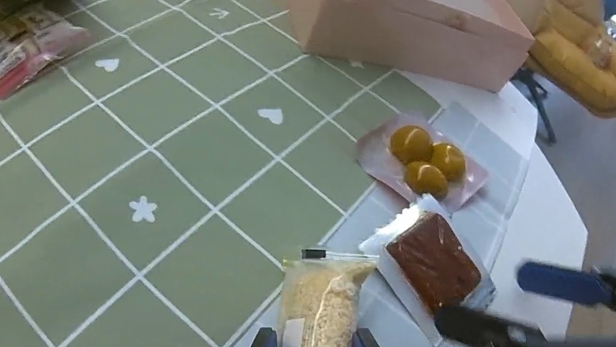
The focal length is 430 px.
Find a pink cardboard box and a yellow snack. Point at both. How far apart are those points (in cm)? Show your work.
Pink cardboard box: pixel (463, 35), depth ~ 29.8 cm
Yellow snack: pixel (447, 157), depth ~ 26.4 cm
Difference across the image ~ 11.2 cm
Depth difference = 29.8 - 26.4 = 3.4 cm
Distance = sqrt(difference across the image**2 + depth difference**2) = sqrt(11.2**2 + 3.4**2) = 11.7 cm
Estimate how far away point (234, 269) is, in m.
0.195
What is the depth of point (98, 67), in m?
0.225
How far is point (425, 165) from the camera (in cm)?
25.0
